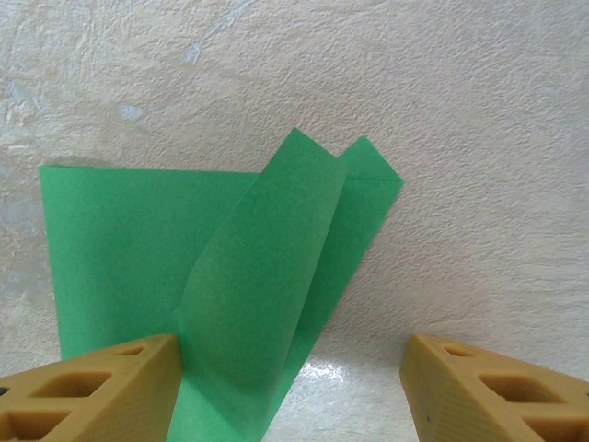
alignment offset from the gripper axis to the green paper sheet near 277,239: 0.4 cm left / 3.2 cm up
